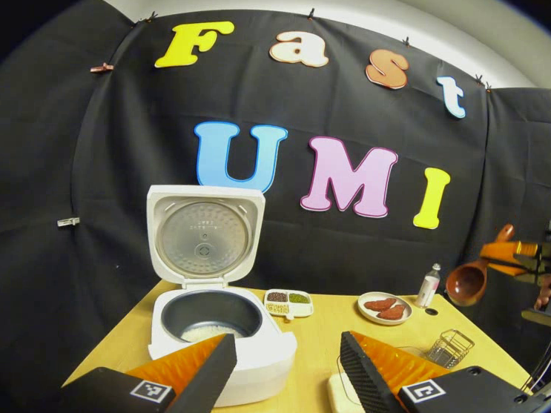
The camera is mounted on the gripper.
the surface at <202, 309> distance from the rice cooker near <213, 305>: 3.1 cm
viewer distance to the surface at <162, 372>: 7.7 cm
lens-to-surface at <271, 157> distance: 82.8 cm
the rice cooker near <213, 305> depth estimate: 50.0 cm
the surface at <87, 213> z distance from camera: 74.4 cm
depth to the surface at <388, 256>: 90.0 cm
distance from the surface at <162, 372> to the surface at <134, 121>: 95.1 cm
